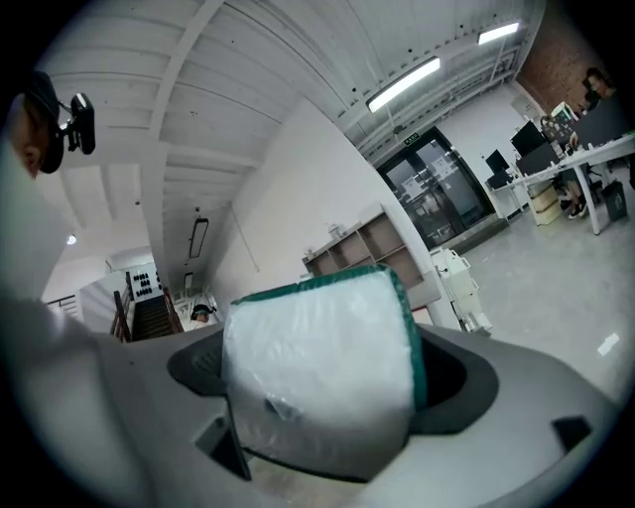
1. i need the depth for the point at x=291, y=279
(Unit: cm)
178.5 cm.
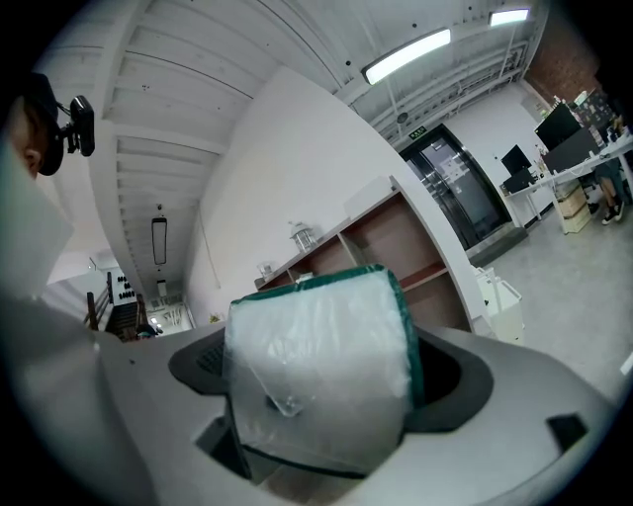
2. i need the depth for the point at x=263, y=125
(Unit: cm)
90.5 cm.
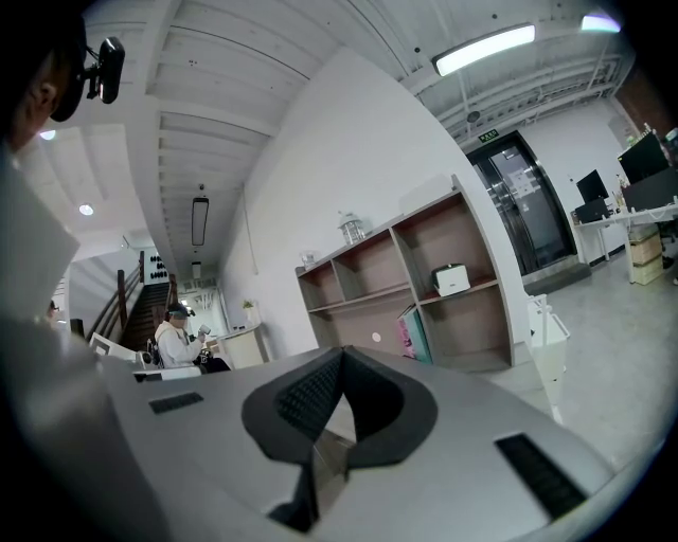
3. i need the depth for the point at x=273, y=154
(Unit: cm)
129.0 cm.
